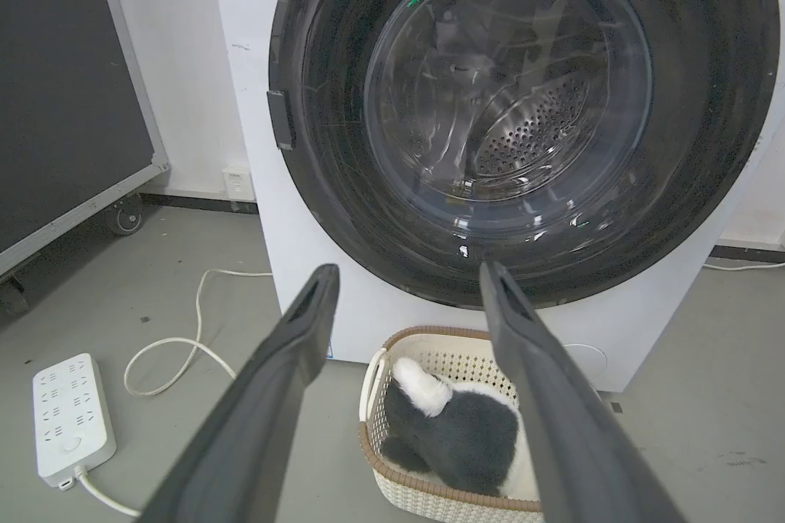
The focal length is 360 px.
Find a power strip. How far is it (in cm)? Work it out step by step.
Position in the image: (74, 438)
Edges: (35, 431), (107, 413)
Apparent size = √((107 − 35)² + (431 − 413)²) = 74 px
Physical size ≈ 11.1 cm
Depth = focal length × physical size ÷ apparent size = 360 × 11.1 ÷ 74 = 54.0 cm
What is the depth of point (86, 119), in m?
0.817
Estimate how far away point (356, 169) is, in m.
0.431
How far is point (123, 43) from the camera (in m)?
0.878
